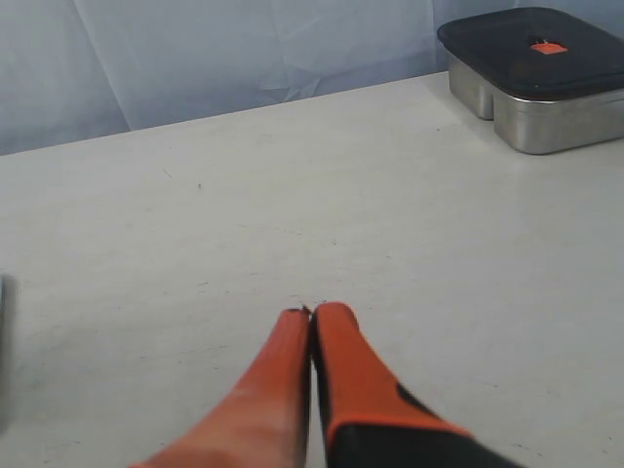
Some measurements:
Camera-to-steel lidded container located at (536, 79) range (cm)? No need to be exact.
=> 44
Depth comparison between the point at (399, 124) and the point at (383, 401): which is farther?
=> point at (399, 124)
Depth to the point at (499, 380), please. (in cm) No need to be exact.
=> 29
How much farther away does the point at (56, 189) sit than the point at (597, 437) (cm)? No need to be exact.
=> 28
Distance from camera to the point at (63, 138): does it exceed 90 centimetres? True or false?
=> false
